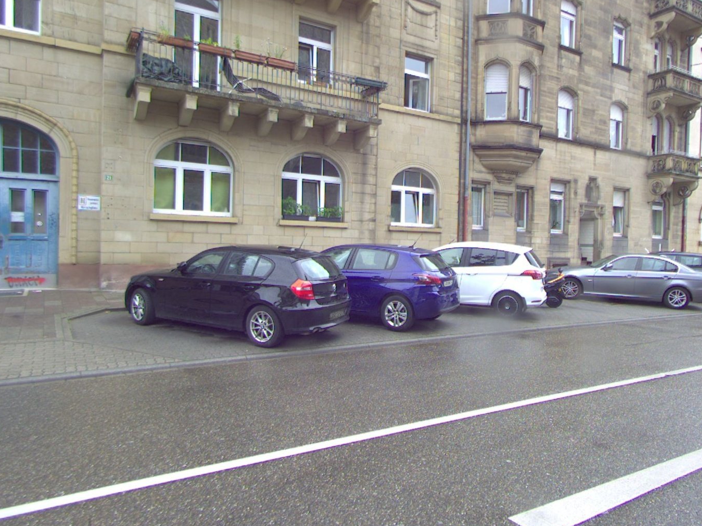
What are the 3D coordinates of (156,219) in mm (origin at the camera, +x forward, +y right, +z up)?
(12500, -4730, 1022)

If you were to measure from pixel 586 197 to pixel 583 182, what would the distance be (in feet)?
2.65

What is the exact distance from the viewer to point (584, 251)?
2257 centimetres

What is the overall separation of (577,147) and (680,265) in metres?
8.52

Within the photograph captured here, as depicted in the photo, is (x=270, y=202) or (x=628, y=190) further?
(x=628, y=190)

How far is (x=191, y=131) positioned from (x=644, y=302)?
13003 millimetres

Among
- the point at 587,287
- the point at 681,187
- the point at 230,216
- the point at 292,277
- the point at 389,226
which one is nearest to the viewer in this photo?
the point at 292,277

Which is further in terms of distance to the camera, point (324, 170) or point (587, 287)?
point (324, 170)

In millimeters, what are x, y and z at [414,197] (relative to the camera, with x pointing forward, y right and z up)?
(18350, 2307, 2289)

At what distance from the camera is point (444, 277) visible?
9412 millimetres

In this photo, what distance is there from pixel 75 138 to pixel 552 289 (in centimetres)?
1208

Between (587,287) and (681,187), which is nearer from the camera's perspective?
(587,287)

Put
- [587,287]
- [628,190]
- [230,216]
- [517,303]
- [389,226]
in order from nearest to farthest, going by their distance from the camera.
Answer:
[517,303] → [230,216] → [587,287] → [389,226] → [628,190]

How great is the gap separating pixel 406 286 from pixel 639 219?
19.4m

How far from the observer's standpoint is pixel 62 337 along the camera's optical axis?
7.37 m

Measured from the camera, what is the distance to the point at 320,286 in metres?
7.72

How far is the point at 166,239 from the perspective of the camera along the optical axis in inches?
496

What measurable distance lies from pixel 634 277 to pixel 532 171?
268 inches

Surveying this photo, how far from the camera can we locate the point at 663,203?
974 inches

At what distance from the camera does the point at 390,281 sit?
905 centimetres

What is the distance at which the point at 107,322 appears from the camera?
8695 millimetres

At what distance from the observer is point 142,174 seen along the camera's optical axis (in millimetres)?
12279

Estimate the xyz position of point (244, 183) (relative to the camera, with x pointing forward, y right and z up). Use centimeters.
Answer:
(1357, -283, 203)
